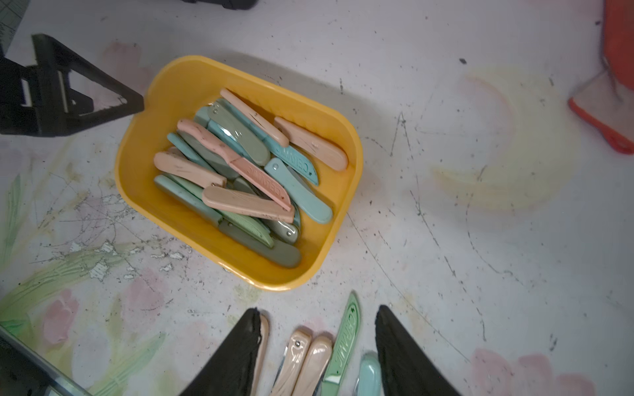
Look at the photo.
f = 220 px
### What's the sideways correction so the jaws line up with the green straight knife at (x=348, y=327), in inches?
1.4 in to the right

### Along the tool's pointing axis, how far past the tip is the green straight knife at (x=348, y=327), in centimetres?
8.8 cm

